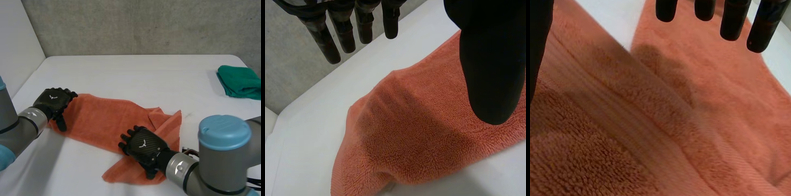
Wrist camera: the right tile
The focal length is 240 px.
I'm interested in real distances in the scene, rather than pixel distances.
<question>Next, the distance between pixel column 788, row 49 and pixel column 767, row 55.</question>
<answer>Approximately 18.8 cm</answer>
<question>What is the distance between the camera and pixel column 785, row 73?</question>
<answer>Approximately 45.9 cm</answer>
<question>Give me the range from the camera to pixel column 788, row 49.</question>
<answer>Approximately 61.0 cm</answer>
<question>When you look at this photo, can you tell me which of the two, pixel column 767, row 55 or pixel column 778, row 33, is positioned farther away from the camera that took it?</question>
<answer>Pixel column 778, row 33</answer>
